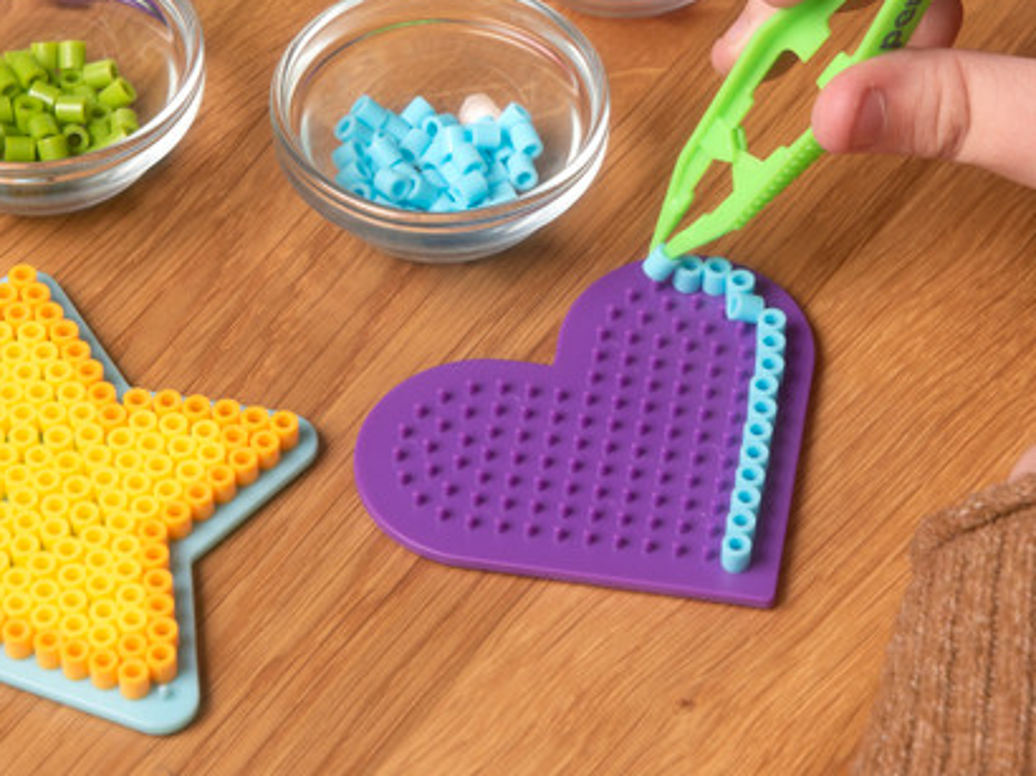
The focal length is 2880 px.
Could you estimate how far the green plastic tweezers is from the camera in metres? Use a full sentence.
The depth of the green plastic tweezers is 0.515 m.
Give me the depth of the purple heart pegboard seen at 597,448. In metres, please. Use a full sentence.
The purple heart pegboard seen at 597,448 is at a depth of 0.506 m.
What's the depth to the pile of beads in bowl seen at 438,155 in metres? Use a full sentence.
The pile of beads in bowl seen at 438,155 sits 0.536 m from the camera.
